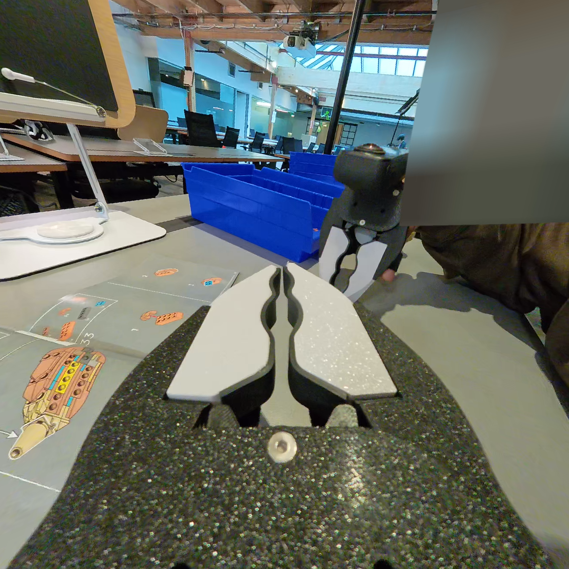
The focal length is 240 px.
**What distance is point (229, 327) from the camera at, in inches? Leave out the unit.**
3.4

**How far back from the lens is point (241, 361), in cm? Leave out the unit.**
7.3

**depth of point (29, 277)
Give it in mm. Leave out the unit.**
261

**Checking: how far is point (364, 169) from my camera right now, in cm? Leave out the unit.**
17.9

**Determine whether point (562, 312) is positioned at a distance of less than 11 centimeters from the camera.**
No

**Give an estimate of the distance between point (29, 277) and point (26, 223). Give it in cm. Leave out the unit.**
17.2

